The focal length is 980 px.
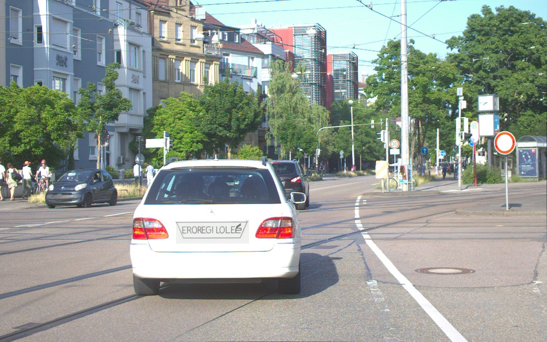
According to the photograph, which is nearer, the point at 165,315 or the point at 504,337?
the point at 504,337

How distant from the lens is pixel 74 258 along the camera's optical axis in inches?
592

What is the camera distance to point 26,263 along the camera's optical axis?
14344mm

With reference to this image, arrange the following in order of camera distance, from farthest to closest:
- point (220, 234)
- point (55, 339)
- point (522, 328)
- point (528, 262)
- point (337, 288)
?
point (528, 262), point (337, 288), point (220, 234), point (522, 328), point (55, 339)

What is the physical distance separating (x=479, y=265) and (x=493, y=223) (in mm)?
9478

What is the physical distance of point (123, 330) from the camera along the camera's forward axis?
8.61 m

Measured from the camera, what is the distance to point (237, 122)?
65058 mm

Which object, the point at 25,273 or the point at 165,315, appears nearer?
the point at 165,315

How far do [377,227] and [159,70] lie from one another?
59.4 m

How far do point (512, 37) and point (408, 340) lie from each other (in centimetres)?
6821

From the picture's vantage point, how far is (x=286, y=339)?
26.8ft

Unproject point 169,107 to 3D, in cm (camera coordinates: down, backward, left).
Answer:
(-473, -7689, 808)

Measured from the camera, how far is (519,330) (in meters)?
8.53

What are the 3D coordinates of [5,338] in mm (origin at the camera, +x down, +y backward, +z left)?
(1443, -8299, 2263)

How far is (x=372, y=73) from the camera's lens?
72610mm

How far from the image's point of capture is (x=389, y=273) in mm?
12865

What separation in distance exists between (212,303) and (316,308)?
1.17 meters

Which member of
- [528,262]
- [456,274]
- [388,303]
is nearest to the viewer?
[388,303]

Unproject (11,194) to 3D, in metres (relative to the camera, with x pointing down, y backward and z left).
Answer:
(1.17, -42.74, 11.39)

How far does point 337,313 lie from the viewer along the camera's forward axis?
9.51m

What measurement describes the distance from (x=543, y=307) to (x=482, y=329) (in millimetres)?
1597

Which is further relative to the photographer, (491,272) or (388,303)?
(491,272)

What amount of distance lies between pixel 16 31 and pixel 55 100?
11.4 m
